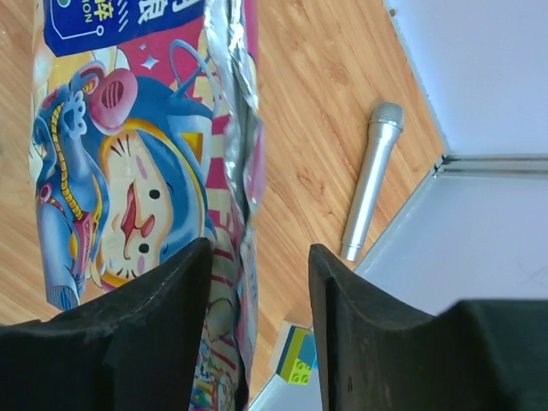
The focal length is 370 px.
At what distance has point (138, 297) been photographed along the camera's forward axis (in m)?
0.090

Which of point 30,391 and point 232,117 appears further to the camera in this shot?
point 232,117

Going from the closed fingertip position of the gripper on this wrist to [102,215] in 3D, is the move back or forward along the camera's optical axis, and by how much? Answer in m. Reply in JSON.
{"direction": "forward", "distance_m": 0.034}

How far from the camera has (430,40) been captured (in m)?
0.572

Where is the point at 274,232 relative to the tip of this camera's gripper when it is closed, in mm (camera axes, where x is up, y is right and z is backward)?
(-17, 7, -325)

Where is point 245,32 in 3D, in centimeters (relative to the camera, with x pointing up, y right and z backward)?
(7.1, -1.2, -15.0)

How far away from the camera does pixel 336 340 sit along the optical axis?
8.9 cm

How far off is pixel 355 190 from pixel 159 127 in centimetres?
41.2

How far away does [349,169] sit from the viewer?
539 mm

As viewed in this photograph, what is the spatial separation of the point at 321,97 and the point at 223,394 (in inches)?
16.60

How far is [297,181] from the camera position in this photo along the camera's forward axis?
1.599 feet

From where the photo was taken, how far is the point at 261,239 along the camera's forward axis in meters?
0.465

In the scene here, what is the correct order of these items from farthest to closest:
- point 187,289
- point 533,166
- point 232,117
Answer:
point 533,166 → point 232,117 → point 187,289

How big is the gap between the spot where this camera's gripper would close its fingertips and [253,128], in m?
0.049

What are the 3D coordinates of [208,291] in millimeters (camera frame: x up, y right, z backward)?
(-35, -26, -148)

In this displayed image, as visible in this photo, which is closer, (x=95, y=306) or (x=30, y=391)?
(x=30, y=391)

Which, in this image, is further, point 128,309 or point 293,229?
point 293,229

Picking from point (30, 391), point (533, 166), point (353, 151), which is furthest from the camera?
point (533, 166)

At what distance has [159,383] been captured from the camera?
8.6 centimetres

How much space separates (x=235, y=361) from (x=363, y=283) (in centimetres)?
7.6

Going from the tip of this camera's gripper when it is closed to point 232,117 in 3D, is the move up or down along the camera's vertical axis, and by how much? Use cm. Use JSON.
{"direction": "up", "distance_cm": 5.3}

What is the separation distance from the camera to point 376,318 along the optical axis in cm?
7.0

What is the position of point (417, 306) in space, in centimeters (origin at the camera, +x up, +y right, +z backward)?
(-14.8, 21.0, -53.7)

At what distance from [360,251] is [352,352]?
1.677 ft

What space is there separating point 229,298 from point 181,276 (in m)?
0.044

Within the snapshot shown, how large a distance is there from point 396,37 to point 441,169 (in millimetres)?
271

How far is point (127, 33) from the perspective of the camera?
0.573 ft
